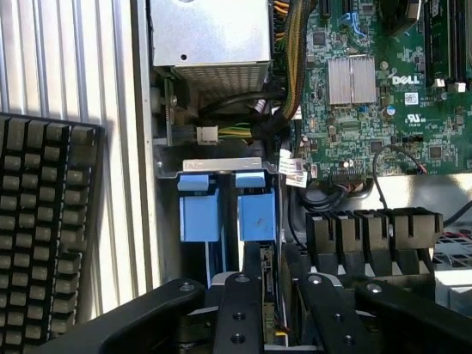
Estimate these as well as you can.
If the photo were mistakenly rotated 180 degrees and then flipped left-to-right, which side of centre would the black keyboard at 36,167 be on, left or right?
left
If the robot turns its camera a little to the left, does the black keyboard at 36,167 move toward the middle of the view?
yes
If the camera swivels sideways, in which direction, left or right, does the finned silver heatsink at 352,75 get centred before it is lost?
right
